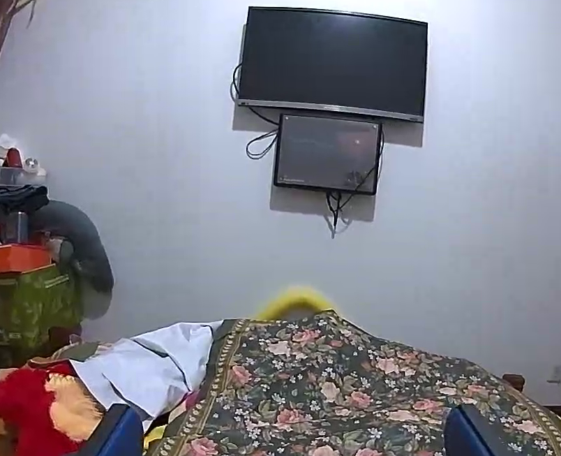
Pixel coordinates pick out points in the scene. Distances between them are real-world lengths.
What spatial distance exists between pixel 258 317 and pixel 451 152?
1.08 meters

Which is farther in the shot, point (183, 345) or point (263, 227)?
point (263, 227)

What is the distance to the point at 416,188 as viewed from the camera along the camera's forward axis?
1712 millimetres

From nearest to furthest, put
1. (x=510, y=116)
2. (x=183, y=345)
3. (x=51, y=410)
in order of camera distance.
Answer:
(x=51, y=410)
(x=183, y=345)
(x=510, y=116)

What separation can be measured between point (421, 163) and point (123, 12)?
152.7 centimetres

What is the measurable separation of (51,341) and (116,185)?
0.73 metres

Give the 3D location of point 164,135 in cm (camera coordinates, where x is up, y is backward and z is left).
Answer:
(41.1, -178.4, 49.8)

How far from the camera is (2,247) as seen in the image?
4.414ft

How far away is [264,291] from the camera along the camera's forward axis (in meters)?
1.80

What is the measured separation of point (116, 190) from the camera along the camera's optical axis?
1818 millimetres

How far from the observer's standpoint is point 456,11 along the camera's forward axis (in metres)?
1.64

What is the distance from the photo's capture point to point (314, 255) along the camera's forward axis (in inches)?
69.81

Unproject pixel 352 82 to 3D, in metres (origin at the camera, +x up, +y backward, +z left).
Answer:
(0.592, -1.639, -0.279)

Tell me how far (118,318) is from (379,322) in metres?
1.18

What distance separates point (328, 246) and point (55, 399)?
4.270 feet

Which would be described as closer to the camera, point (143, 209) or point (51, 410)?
point (51, 410)

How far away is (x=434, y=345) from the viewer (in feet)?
5.75

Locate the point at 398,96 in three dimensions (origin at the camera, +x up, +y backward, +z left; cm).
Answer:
(53.8, -162.7, -46.2)

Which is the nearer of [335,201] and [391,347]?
[391,347]

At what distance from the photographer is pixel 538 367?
1.72 m

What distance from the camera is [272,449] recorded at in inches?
24.04

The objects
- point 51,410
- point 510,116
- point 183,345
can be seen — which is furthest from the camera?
point 510,116

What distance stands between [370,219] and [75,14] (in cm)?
174.7
